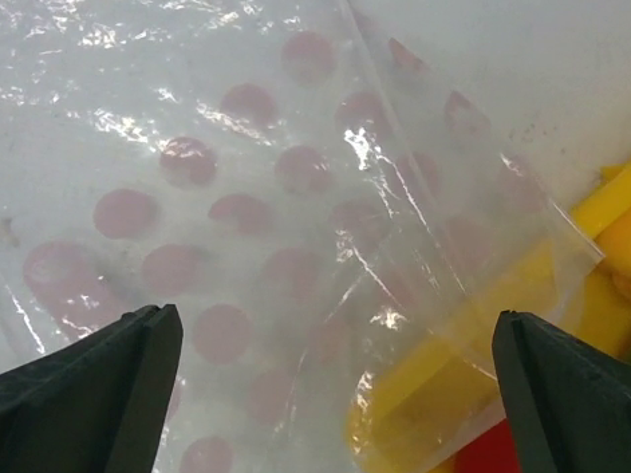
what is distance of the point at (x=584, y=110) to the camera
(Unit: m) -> 0.304m, roughly.
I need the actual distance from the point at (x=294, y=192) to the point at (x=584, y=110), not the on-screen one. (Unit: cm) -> The distance is about 16.2cm.
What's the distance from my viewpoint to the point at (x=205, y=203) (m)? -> The camera is 0.300m from the point at (x=205, y=203).
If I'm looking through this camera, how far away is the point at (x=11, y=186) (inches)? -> The camera is 11.7in from the point at (x=11, y=186).
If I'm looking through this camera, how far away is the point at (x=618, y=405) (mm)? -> I'd estimate 81mm.
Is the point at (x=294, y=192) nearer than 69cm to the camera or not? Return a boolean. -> true
